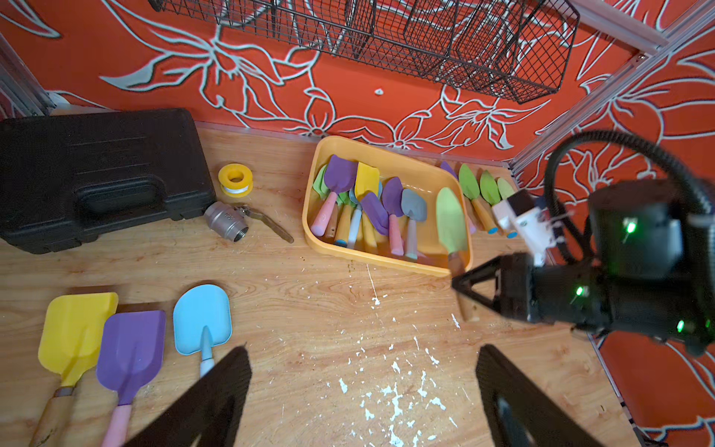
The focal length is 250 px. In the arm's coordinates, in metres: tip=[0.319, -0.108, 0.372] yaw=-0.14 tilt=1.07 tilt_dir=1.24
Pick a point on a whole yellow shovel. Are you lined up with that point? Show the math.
Whole yellow shovel: at (78, 314)
Going straight down, the gripper lands at: (284, 380)
Error right in the image ≈ -0.273 m
Error up in the image ≈ 0.066 m
Image right, in the arm's axes = (cos(yaw), sin(yaw)) = (cos(-0.14), sin(-0.14)) = (0.990, -0.140)
Image up, in the arm's axes = (-sin(yaw), cos(yaw)) = (0.140, 0.990)
Move = error right * image right + error up * image up = -0.273 * (0.990, -0.140) + 0.066 * (0.140, 0.990) = (-0.261, 0.104) m
Target = tip + move = (0.319, -0.108) + (-0.261, 0.104) = (0.058, -0.004) m
Distance to move = sqrt((-0.261)^2 + 0.104^2) = 0.281 m
Lined up (within 0.02 m)? 0.281 >= 0.02, so no
